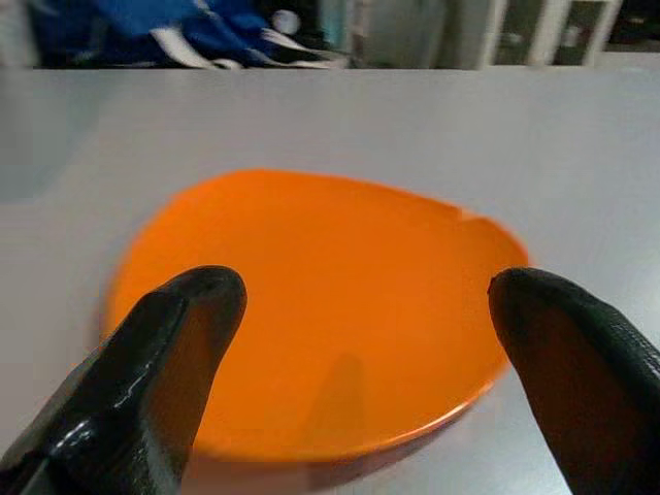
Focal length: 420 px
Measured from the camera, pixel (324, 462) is 14.7 cm away.
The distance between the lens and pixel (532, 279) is 8.9 cm.
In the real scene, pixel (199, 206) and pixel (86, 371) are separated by 21.6 cm, point to point.
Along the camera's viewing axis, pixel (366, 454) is 15.2 cm out.
